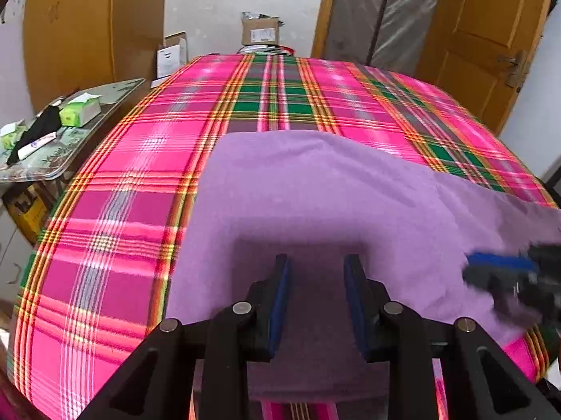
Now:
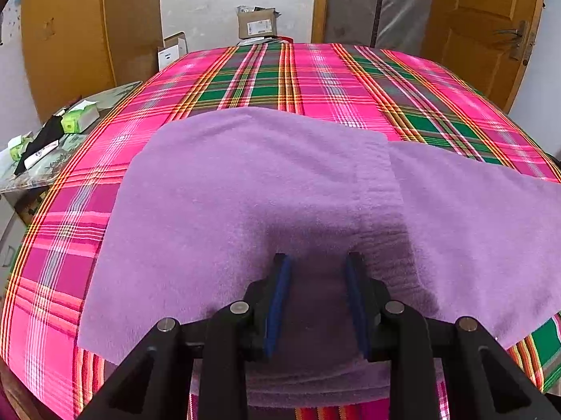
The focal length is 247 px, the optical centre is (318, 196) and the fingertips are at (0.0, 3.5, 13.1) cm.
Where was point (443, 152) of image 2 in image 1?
[462, 180]
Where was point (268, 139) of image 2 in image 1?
[346, 165]
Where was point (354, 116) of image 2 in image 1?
[387, 143]
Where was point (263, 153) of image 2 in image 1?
[347, 178]
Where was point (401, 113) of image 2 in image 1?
[423, 142]
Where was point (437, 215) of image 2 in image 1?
[471, 236]
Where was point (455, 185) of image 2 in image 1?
[477, 212]
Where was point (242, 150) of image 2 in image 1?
[327, 174]
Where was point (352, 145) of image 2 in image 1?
[412, 176]
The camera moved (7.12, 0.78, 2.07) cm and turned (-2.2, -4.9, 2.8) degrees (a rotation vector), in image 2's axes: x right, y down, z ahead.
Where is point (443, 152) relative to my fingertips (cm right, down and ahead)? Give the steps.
In image 1: (462, 180)
Lens distortion: too large to triangulate
Depth: about 20.8 cm
Right of the camera: about 11.7 cm
Down from the camera: about -4.2 cm
Offset = (right, down, depth) - fingertips = (11.7, -4.2, 20.8) - (0.0, 3.5, 13.1) = (11.7, -7.7, 7.7) cm
Would closing now pinch that exact spot? no
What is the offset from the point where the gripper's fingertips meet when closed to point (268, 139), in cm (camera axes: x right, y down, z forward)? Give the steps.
In image 1: (346, 165)
Lens distortion: small
Without the rotation = (346, 165) rotated by (2.2, 4.9, -2.8) degrees = (366, 153)
Disparity in x = 366 - 268 = 98 px
Pixels from centre = 366 - 318 = 48 px
Depth = (focal length * move right - pixels from centre * move ahead) / disparity = (247 * 7.12 - 48 * 2.07) / 98 = (1758.64 - 99.36) / 98 = 1659.28 / 98 = 16.9 cm
Right of the camera = (x - centre x) * depth / focal length = (268 - 318) * 16.9 / 247 = -3.4 cm
Down from the camera = (y - centre y) * depth / focal length = (139 - 196) * 16.9 / 247 = -3.9 cm
Offset = (right, down, depth) - fingertips = (-3.4, -3.9, 16.9) - (0.0, 3.5, 13.1) = (-3.4, -7.4, 3.8) cm
Would closing now pinch that exact spot? no
